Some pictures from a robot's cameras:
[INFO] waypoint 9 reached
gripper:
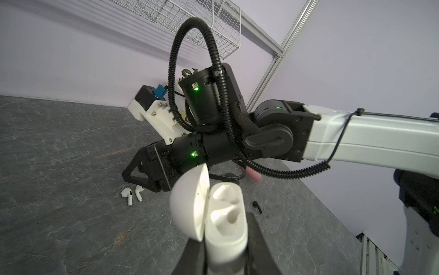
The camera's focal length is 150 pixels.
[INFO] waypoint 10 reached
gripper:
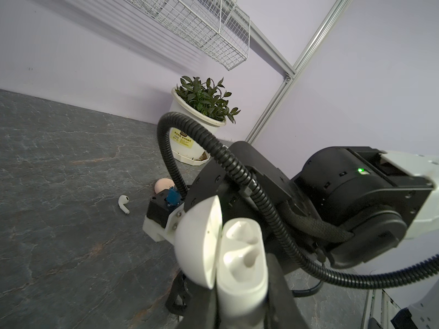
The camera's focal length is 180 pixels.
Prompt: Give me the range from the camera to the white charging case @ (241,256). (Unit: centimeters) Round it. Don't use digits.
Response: seven centimetres

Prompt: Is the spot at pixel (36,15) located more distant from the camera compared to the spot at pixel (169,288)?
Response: yes

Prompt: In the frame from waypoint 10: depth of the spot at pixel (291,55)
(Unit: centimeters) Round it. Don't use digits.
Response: seventy-six centimetres

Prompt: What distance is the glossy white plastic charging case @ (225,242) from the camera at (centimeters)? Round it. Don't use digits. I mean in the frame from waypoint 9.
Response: six centimetres

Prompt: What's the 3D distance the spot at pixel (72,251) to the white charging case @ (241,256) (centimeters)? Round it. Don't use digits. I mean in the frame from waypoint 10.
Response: twenty-eight centimetres

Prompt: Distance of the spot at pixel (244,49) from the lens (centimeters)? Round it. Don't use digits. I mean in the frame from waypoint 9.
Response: sixty-seven centimetres

